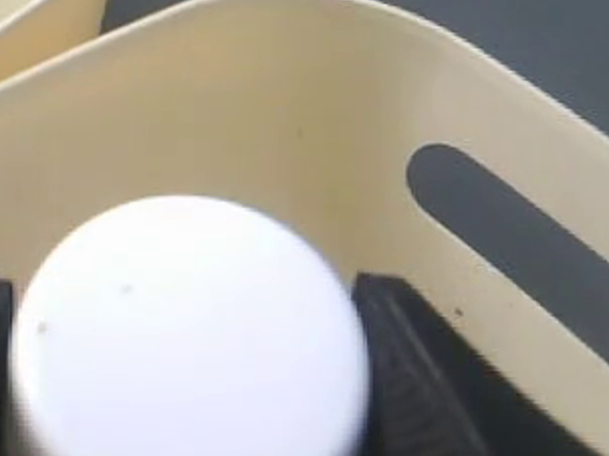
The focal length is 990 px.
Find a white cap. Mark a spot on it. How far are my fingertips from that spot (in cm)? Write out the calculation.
Where the fingertips would meet: pixel (186, 344), depth ≈ 12.0 cm
White cap: pixel (190, 356), depth ≈ 10.4 cm
Forward = object depth − fingertip depth = 10.4 − 12.0 = -1.6 cm
Right of the fingertips ≈ 0.0 cm
Down from the fingertips ≈ -0.3 cm
Total distance = √(forward² + right² + down²) = √((-1.6)² + 0.0² + (-0.3)²) = 1.6 cm
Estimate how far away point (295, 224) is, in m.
0.296
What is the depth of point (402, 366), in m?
0.098
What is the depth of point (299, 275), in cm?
11.2
